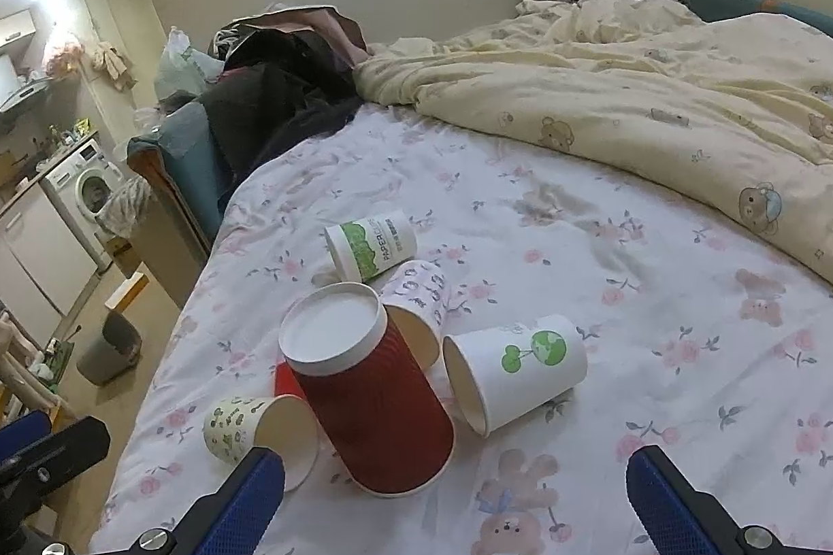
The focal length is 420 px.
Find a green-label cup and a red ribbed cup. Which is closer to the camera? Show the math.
Green-label cup: at (370, 249), depth ~ 40.1 cm
Red ribbed cup: at (380, 402), depth ~ 21.8 cm
Comparison: 21.8 < 40.1
Closer: red ribbed cup
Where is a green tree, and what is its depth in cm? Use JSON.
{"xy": [512, 364], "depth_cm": 25.1}
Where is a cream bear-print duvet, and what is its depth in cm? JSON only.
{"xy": [778, 103], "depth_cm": 39.9}
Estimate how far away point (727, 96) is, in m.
0.455
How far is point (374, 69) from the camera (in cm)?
87.4
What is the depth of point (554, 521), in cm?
23.2
